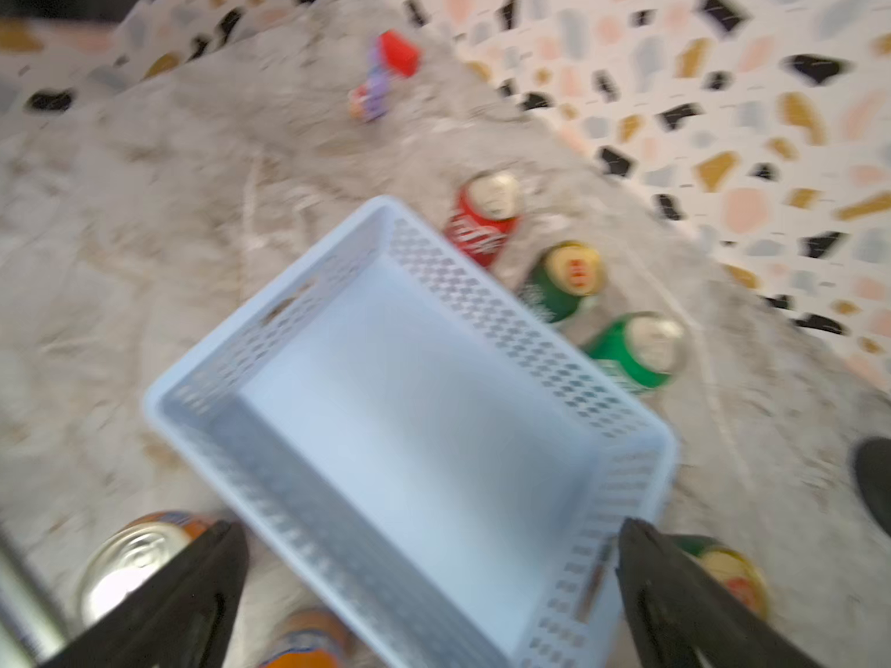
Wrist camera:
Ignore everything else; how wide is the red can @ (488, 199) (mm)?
~60 millimeters
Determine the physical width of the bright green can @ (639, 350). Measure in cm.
~7.5 centimeters
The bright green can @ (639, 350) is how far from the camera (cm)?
~33.0 centimeters
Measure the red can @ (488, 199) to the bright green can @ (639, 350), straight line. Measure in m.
~0.180 meters
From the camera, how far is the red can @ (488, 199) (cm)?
~36.4 centimeters
